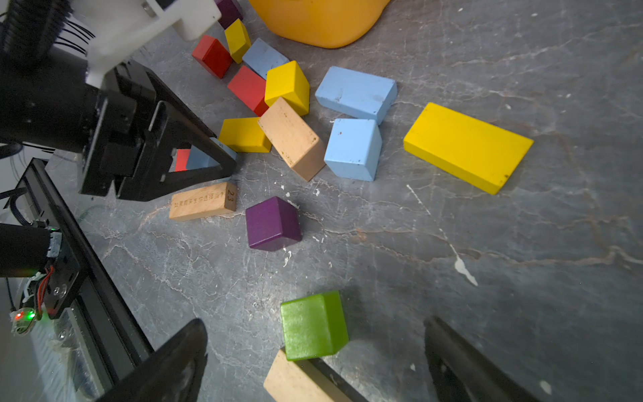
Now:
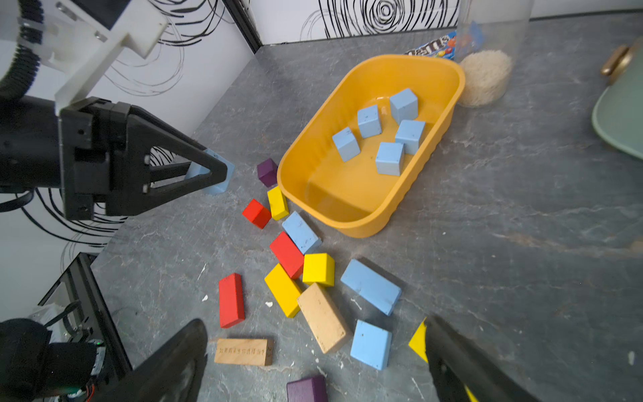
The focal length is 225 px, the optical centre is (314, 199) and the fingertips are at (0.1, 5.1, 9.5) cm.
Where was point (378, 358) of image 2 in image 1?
[360, 152]
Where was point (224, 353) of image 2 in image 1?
[179, 206]
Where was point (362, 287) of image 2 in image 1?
[342, 93]
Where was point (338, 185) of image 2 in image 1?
out of view
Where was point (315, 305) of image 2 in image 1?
[281, 119]
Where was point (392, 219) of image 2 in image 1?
[386, 15]
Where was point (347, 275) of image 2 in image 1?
[324, 86]
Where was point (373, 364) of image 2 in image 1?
[354, 163]
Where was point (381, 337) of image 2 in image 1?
[365, 129]
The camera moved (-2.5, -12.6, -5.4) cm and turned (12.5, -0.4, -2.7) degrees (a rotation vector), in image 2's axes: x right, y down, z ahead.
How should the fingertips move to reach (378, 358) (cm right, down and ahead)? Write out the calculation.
Same point in image 1: (360, 152)
Lens distortion: small, but non-square pixels can throw off triangulation
Estimated depth ≈ 19.9 cm
Right of the camera ≈ 5.7 cm
Down from the camera ≈ 13.1 cm
From the fingertips = (right, down, depth) − fingertips = (5.7, 13.1, 19.9) − (0.1, 5.1, 9.5) = (5.6, 8.0, 10.4) cm
Between the fingers? no
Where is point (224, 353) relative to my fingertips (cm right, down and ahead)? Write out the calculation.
Same point in image 1: (179, 206)
Lens distortion: small, but non-square pixels can throw off triangulation
Estimated depth ≈ 27.4 cm
Right of the camera ≈ -11.0 cm
Down from the camera ≈ 17.5 cm
From the fingertips = (right, down, depth) − fingertips = (-11.0, 17.5, 27.4) − (0.1, 5.1, 9.5) = (-11.1, 12.4, 17.9) cm
Between the fingers? no
